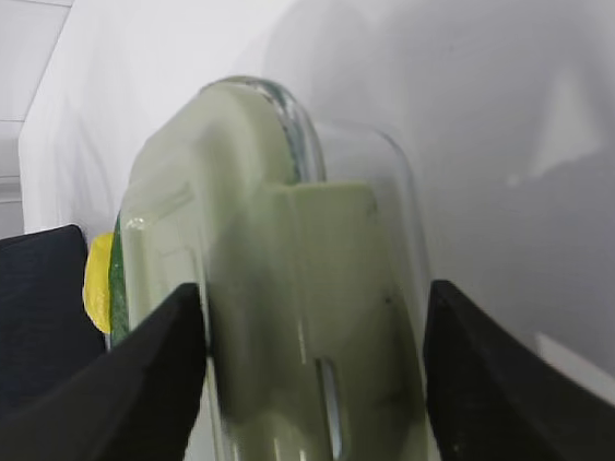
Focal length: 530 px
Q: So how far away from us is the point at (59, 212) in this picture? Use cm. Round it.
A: 65
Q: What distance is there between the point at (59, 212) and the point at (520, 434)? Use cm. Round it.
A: 66
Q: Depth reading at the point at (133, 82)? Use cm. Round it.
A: 37
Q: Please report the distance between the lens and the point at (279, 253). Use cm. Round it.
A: 10
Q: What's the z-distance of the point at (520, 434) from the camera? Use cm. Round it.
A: 7
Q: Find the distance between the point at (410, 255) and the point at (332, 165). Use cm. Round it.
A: 5
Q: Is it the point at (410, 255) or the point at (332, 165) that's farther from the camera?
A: point at (332, 165)
